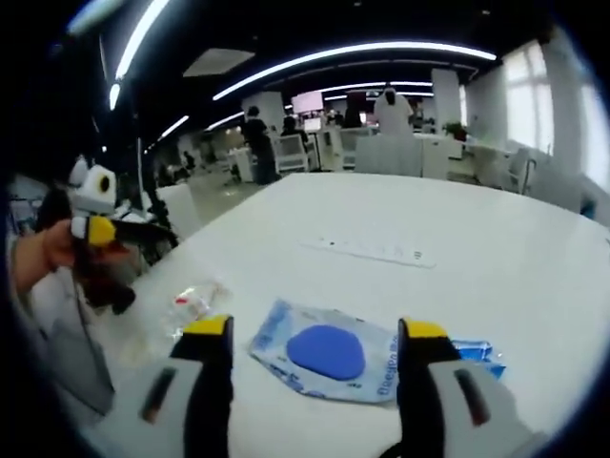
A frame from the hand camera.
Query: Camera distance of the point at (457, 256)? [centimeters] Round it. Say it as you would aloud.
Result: Thirty-five centimetres
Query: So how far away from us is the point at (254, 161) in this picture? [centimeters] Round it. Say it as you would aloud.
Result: Three hundred eighty-five centimetres
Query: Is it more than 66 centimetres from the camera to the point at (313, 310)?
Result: No
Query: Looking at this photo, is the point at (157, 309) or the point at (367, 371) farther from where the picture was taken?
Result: The point at (157, 309)
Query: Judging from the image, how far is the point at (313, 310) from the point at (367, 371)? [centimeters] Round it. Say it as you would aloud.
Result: Thirteen centimetres
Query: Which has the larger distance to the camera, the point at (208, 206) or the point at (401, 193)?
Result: The point at (208, 206)
